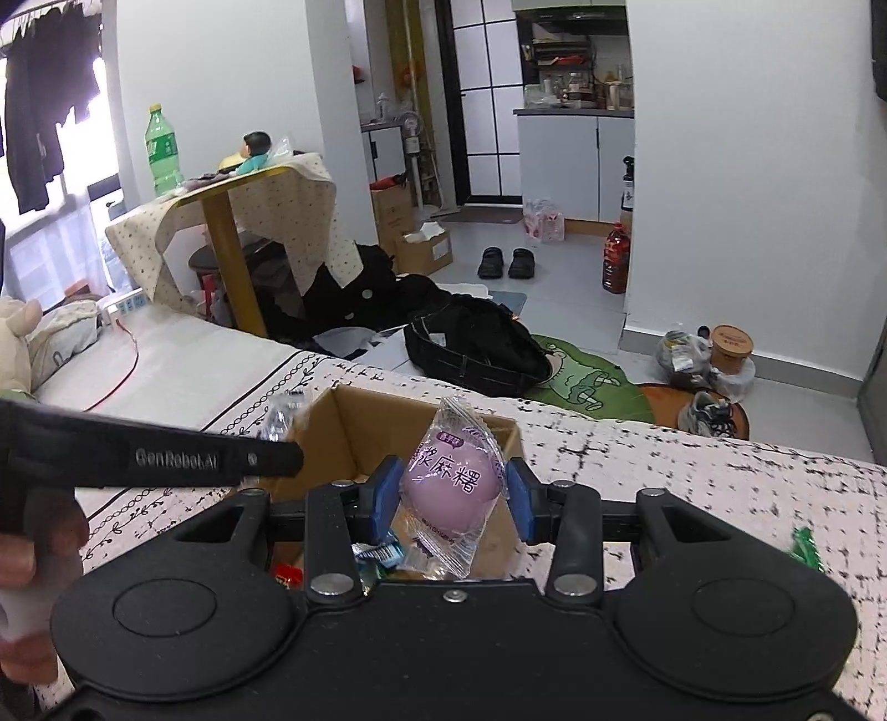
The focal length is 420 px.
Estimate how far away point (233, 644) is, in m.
0.038
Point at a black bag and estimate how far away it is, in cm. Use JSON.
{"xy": [469, 341], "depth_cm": 105.8}
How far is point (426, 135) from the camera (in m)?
2.764
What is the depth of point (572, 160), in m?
2.091
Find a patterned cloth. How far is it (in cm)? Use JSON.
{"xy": [291, 208], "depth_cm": 110.2}
